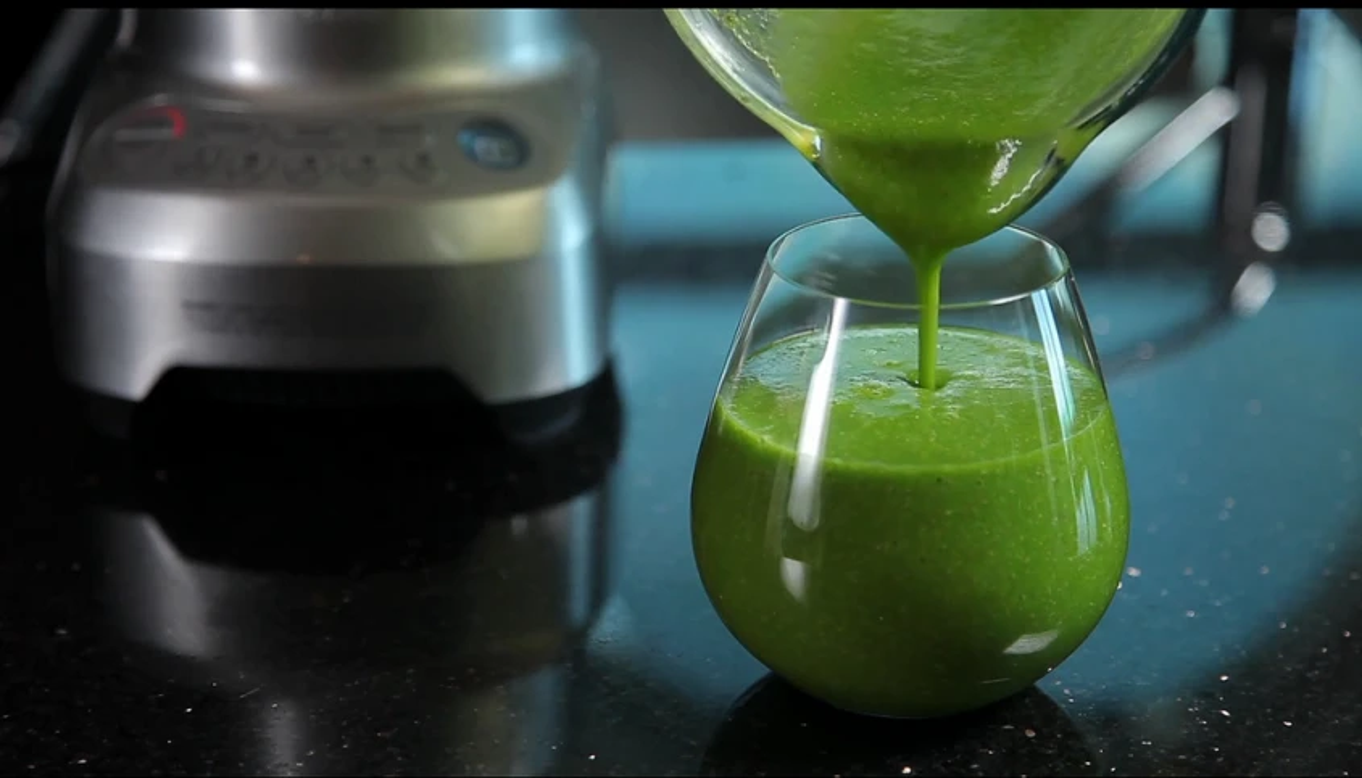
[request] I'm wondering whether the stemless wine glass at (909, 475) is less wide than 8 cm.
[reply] no
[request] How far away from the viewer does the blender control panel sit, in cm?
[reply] 74.2 cm
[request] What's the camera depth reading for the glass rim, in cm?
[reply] 58.1 cm
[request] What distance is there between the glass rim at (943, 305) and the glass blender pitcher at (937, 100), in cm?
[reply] 5.9 cm
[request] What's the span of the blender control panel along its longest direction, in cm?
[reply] 12.7 cm
